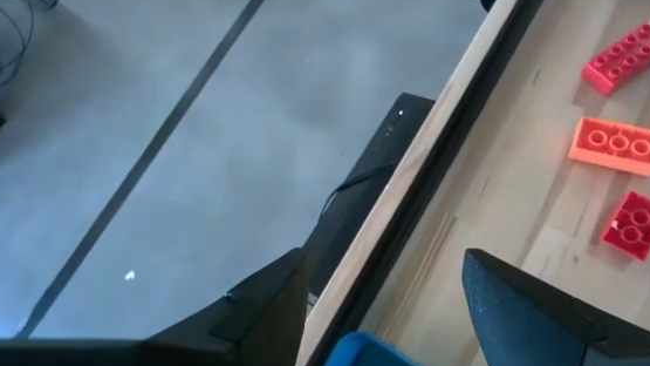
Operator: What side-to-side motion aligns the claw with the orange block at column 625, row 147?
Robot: 20.7 cm right to line up with the orange block at column 625, row 147.
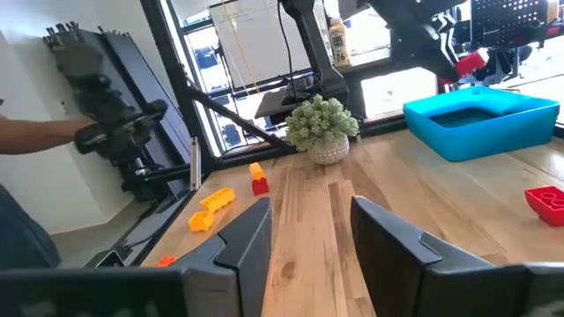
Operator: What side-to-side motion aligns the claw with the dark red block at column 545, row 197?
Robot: 28.8 cm right to line up with the dark red block at column 545, row 197.
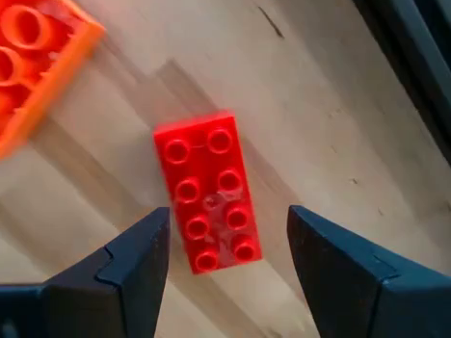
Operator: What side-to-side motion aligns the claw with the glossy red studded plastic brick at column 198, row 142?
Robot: 1.2 cm left to line up with the glossy red studded plastic brick at column 198, row 142.
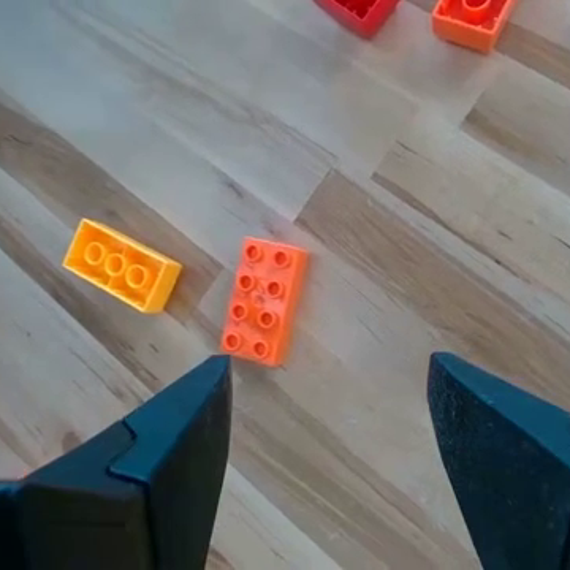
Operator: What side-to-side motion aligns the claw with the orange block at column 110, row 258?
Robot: 11.2 cm left to line up with the orange block at column 110, row 258.
